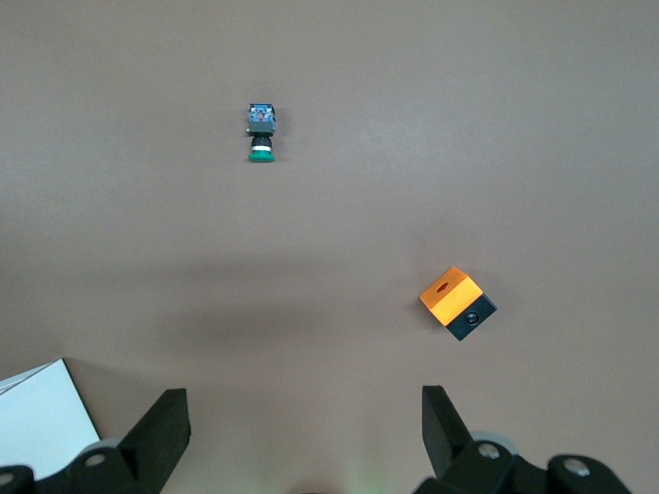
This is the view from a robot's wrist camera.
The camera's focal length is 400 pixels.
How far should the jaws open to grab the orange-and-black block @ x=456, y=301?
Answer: I'd estimate 8.7 centimeters.
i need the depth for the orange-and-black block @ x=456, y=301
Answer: Approximately 55.4 centimeters.
